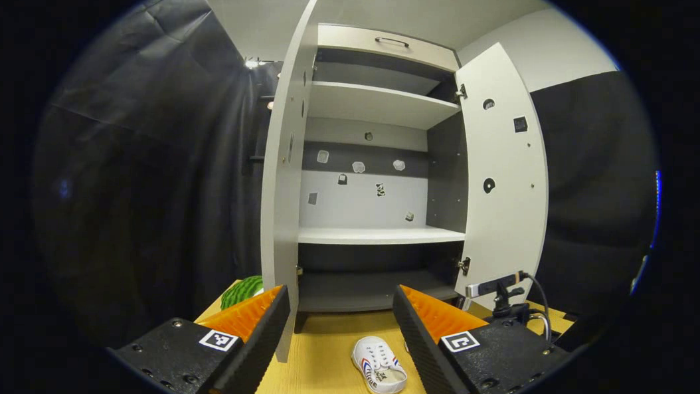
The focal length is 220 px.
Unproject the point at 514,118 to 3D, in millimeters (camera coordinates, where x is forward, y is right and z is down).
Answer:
(334, 368, -196)

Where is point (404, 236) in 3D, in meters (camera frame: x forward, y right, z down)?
(0.517, 0.138, 0.113)

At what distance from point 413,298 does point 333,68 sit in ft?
2.559

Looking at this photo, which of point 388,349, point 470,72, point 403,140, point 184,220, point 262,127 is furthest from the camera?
point 262,127

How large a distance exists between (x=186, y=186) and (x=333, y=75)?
704 millimetres

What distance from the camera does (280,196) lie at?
9.21 inches

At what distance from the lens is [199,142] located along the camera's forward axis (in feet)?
2.092

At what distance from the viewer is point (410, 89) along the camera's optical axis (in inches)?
28.27

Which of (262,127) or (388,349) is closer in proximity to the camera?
(388,349)

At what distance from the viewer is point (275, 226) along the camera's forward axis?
210 millimetres

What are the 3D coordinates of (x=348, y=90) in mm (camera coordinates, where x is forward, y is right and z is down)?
(528, -2, -341)

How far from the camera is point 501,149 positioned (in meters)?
0.392

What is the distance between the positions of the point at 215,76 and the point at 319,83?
546 mm

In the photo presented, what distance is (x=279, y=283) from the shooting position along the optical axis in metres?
0.225

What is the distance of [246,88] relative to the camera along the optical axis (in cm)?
93.2

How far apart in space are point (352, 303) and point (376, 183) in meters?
0.463

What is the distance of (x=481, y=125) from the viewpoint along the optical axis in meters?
0.455

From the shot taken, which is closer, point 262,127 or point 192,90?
point 192,90

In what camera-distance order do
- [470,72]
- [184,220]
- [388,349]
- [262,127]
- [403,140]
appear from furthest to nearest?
[262,127] → [403,140] → [184,220] → [470,72] → [388,349]

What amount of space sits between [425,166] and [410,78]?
0.389 meters

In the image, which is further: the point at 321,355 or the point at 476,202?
the point at 476,202

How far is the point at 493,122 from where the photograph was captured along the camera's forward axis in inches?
16.05

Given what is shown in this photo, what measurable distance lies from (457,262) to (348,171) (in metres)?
0.489
